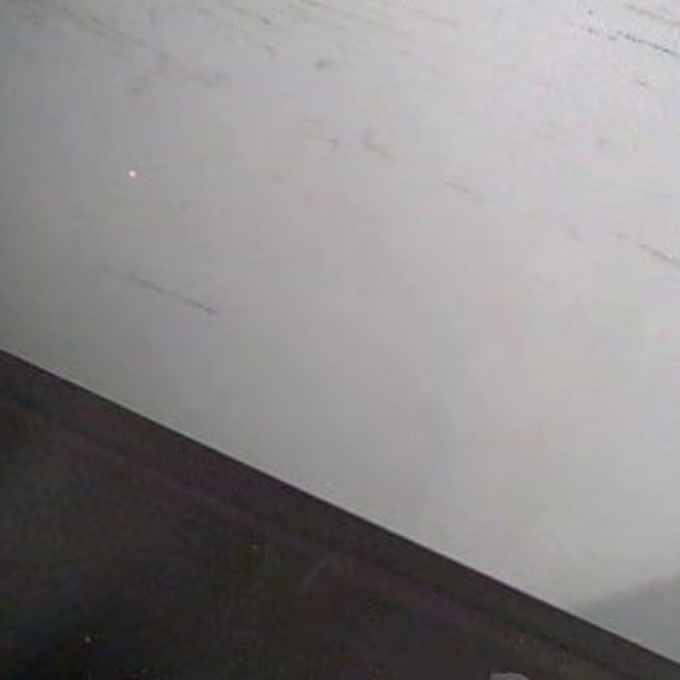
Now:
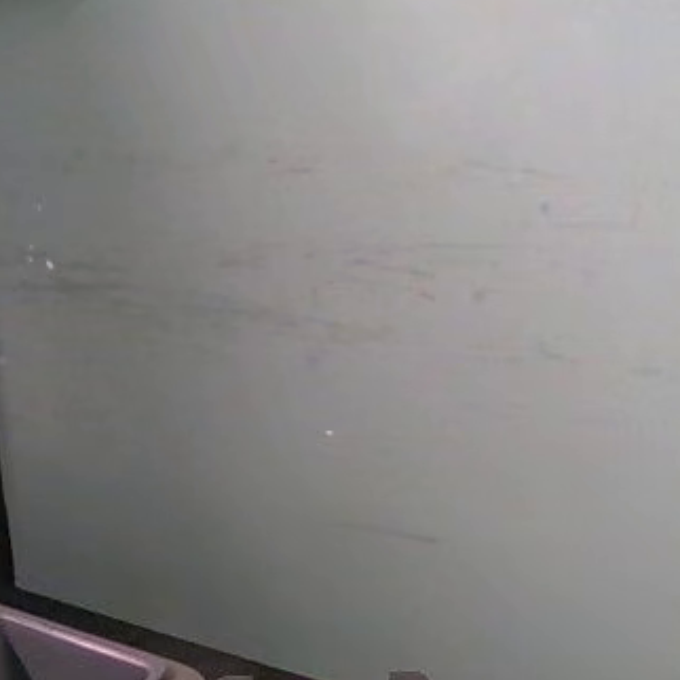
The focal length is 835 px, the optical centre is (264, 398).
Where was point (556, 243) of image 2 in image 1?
[411, 30]
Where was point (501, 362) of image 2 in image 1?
[324, 141]
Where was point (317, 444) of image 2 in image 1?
[116, 183]
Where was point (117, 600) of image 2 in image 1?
out of view
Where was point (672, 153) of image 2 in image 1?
out of view
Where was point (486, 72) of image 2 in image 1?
out of view
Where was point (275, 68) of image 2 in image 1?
out of view
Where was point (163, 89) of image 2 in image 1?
out of view
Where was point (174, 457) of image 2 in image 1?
out of view
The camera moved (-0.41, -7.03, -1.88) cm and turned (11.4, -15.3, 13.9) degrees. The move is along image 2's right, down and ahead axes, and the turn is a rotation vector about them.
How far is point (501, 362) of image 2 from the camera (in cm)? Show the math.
In image 1: (324, 141)
Lens distortion: small
With the camera's turn undone = (324, 141) rotated by (-11.4, 15.3, -13.9) degrees = (503, 272)
Parallax in y = 272 − 362 = -90 px
Pixels from centre = 272 − 398 = -126 px
Depth = (focal length × move down − pixels from centre × move ahead) ÷ parallax = (835 × (-7.03) − (-126) × (-1.88)) ÷ (-90) = (-5870.05 − 236.88) ÷ (-90) = -6106.93 ÷ (-90) = 67.9 cm
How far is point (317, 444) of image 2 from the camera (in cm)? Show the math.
In image 1: (116, 183)
Lens distortion: small
With the camera's turn undone = (116, 183) rotated by (-11.4, 15.3, -13.9) degrees = (315, 368)
Parallax in y = 368 − 444 = -76 px
Pixels from centre = 368 − 398 = -30 px
Depth = (focal length × move down − pixels from centre × move ahead) ÷ parallax = (835 × (-7.03) − (-30) × (-1.88)) ÷ (-76) = (-5870.05 − 56.4) ÷ (-76) = -5926.45 ÷ (-76) = 78.0 cm
